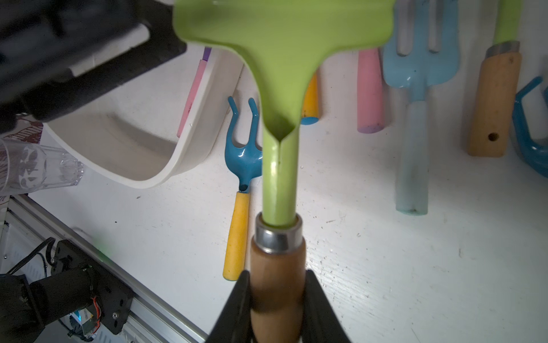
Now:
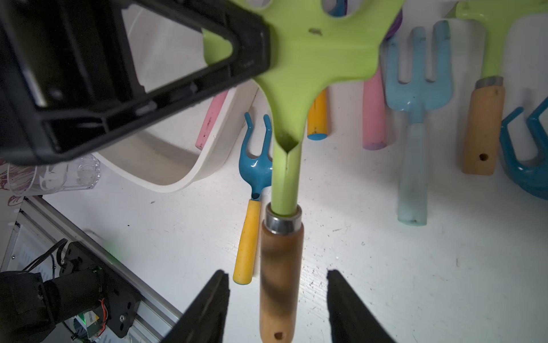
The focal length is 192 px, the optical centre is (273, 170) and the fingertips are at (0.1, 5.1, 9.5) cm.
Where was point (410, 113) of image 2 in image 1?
[410, 90]
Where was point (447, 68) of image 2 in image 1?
[453, 35]
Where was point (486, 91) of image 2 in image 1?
[498, 60]
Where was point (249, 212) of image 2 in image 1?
[237, 205]
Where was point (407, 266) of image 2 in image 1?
[406, 257]
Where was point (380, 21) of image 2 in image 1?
out of view
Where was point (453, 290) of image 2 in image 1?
[455, 282]
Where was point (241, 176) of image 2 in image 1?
[228, 167]
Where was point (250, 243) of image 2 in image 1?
[239, 237]
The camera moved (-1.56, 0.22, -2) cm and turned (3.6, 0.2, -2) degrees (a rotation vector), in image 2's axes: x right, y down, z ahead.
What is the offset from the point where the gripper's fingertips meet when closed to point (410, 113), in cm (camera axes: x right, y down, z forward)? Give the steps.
Same point in image 1: (410, 90)
Lens distortion: small
Without the rotation = (410, 90) rotated by (-3.6, -0.2, 2) degrees = (408, 109)
Parallax in y = 109 - 113 = -4 px, too small to triangulate
Estimated depth ≈ 21.7 cm
Right of the camera ≈ 15.5 cm
Down from the camera ≈ -6.0 cm
From the fingertips = (right, down, depth) - fingertips = (15.5, -6.0, 21.7) - (0.1, 5.1, 9.5) = (15.4, -11.1, 12.2) cm
Between the fingers? no
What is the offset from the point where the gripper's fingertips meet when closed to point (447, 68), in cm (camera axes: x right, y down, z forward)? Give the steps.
Same point in image 1: (453, 35)
Lens distortion: small
Without the rotation = (453, 35) rotated by (-3.6, -0.2, 2) degrees = (449, 59)
Parallax in y = 59 - 68 = -9 px, too small to triangulate
Estimated depth ≈ 20.9 cm
Right of the camera ≈ 19.0 cm
Down from the camera ≈ -10.3 cm
From the fingertips = (right, down, depth) - fingertips = (19.0, -10.3, 20.9) - (0.1, 5.1, 9.5) = (18.9, -15.4, 11.4) cm
Between the fingers? no
